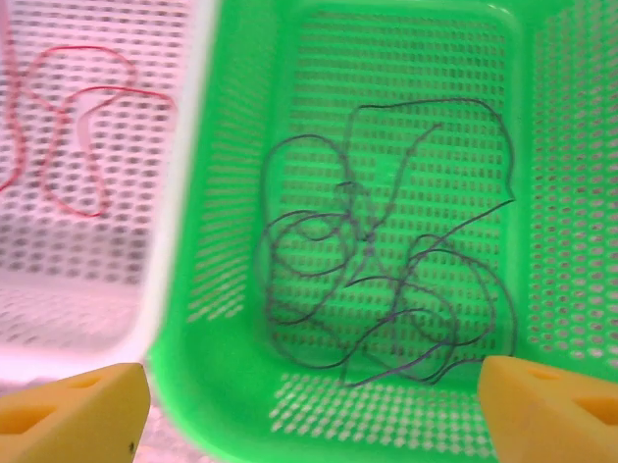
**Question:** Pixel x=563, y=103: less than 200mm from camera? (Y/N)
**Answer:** N

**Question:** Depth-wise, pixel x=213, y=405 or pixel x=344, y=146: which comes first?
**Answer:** pixel x=213, y=405

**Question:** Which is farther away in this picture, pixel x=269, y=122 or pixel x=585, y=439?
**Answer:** pixel x=269, y=122

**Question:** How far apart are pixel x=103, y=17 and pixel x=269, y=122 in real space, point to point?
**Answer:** 179mm

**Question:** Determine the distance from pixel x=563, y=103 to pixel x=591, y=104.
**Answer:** 24mm

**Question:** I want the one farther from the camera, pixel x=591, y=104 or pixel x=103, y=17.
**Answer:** pixel x=103, y=17

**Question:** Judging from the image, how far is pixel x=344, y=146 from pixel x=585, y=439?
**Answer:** 265mm

